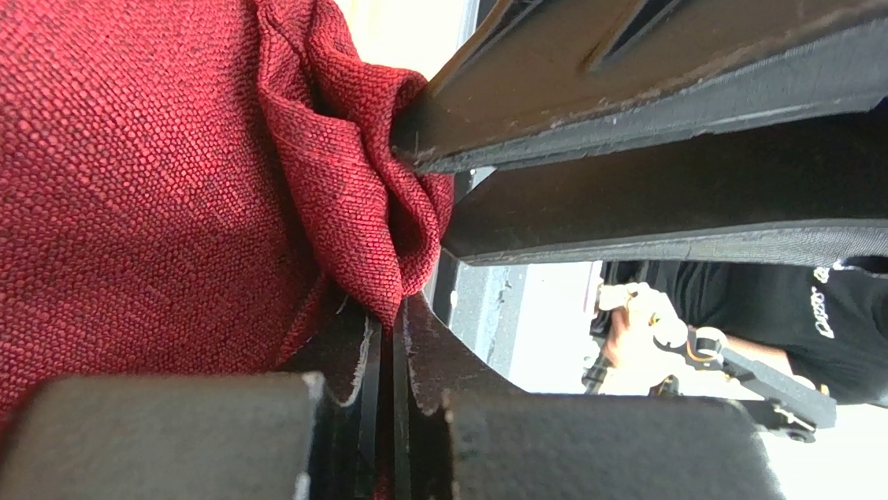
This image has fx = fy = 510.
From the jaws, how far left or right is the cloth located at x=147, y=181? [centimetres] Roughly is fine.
Left 4 cm
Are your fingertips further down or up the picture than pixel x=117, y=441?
Up
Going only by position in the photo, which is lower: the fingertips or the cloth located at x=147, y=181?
The fingertips
